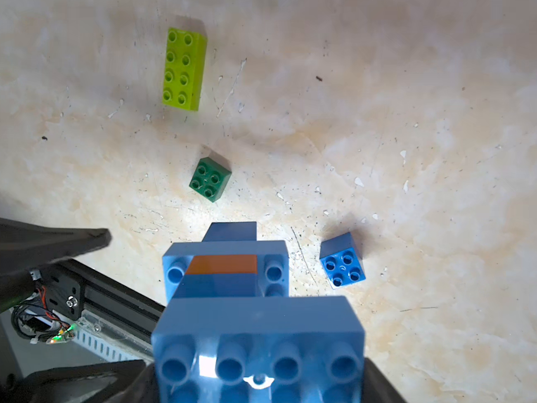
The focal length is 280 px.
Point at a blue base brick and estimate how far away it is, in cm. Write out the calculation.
Pixel: (340, 261)
Opposite edges: (332, 238), (348, 284)
Apparent size = sqrt((348 - 332)**2 + (284 - 238)**2) = 49 px
Physical size ~ 4.4 cm
Distance from the camera = focal length * physical size / apparent size = 280 * 4.4 / 49 = 25.1 cm
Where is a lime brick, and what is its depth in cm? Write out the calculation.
Pixel: (186, 44)
Opposite edges: (165, 67), (202, 71)
Apparent size = sqrt((202 - 165)**2 + (71 - 67)**2) = 37 px
Physical size ~ 3.6 cm
Distance from the camera = focal length * physical size / apparent size = 280 * 3.6 / 37 = 27.2 cm
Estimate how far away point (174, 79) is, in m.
0.27
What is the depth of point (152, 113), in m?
0.30
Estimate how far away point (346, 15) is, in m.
0.23
